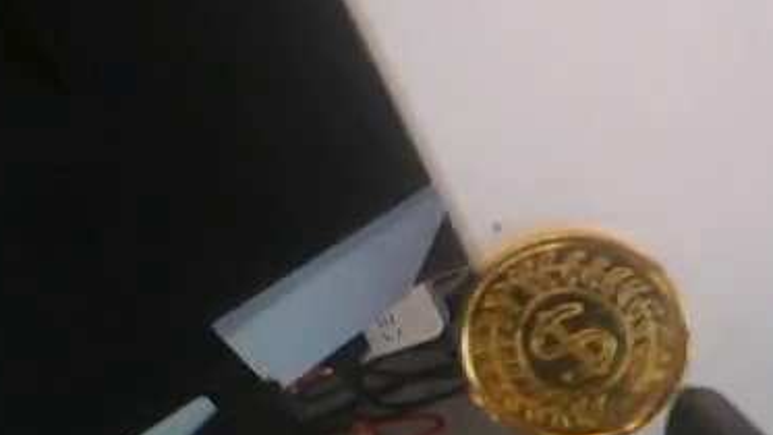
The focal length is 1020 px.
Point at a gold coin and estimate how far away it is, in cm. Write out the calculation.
Position in the image: (573, 338)
Edge pixels: (461, 338), (689, 338)
Apparent size = 689 - 461 = 228 px
Actual size ≈ 3.3 cm
Depth = focal length · actual size / apparent size = 1020 · 3.3 / 228 = 14.8 cm
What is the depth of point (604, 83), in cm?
14.4
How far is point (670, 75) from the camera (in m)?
0.143
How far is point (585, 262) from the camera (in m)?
0.148
